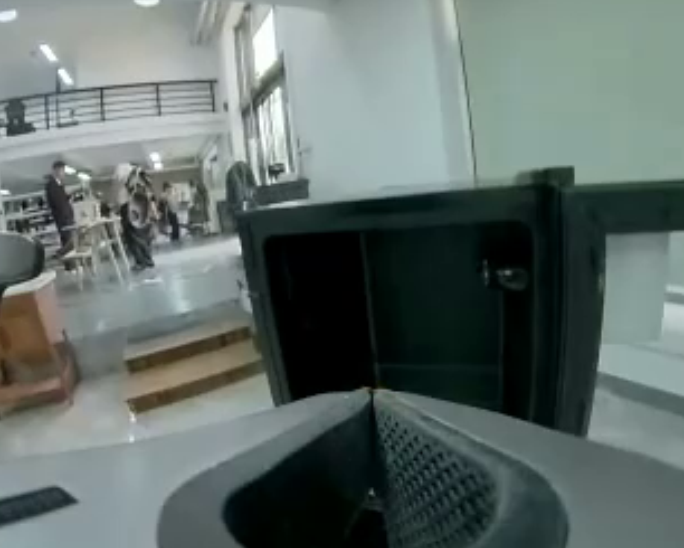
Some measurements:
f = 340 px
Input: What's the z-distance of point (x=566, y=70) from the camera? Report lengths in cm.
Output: It's about 121.4 cm away.
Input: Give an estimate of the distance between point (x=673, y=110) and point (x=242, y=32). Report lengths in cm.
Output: approx 646.1 cm
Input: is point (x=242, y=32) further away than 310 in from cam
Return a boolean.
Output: false
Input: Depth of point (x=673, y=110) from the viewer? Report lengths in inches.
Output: Point (x=673, y=110) sits about 34.3 in away.
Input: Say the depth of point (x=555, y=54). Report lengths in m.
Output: Somewhere near 1.226 m.
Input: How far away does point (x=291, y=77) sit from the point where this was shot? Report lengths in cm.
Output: About 337.4 cm from the camera.
